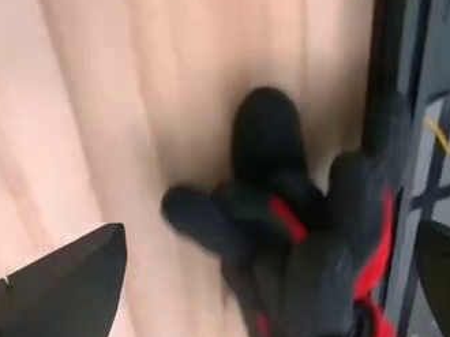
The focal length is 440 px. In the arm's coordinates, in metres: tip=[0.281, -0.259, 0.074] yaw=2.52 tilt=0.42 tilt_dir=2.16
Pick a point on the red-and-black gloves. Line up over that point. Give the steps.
Red-and-black gloves: at (303, 259)
Where the gripper would land: (177, 118)
Gap right in the image ~ 0.031 m
Gap up in the image ~ -0.041 m
Image right, in the arm's axes = (cos(yaw), sin(yaw)) = (cos(2.52), sin(2.52)) = (-0.813, 0.582)
Image up, in the arm's axes = (-sin(yaw), cos(yaw)) = (-0.582, -0.813)
Move = gap right * image right + gap up * image up = 0.031 * (-0.813, 0.582) + (-0.041) * (-0.582, -0.813) = (-0.001, 0.051) m
Goal = tip + move = (0.281, -0.259) + (-0.001, 0.051) = (0.280, -0.208) m
Distance to move = sqrt((-0.001)**2 + 0.051**2) = 0.051 m
Lined up before moving (within 0.02 m)? 0.051 >= 0.02, so no
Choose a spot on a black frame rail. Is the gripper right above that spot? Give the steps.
Black frame rail: at (405, 122)
Where the gripper would land: (177, 118)
Gap right in the image ~ 0.098 m
Gap up in the image ~ -0.008 m
Image right, in the arm's axes = (cos(yaw), sin(yaw)) = (cos(2.52), sin(2.52)) = (-0.813, 0.582)
Image up, in the arm's axes = (-sin(yaw), cos(yaw)) = (-0.582, -0.813)
Move = gap right * image right + gap up * image up = 0.098 * (-0.813, 0.582) + (-0.008) * (-0.582, -0.813) = (-0.075, 0.064) m
Goal = tip + move = (0.281, -0.259) + (-0.075, 0.064) = (0.206, -0.195) m
Distance to move = sqrt((-0.075)**2 + 0.064**2) = 0.099 m
Lined up (within 0.02 m)? 0.099 >= 0.02, so no
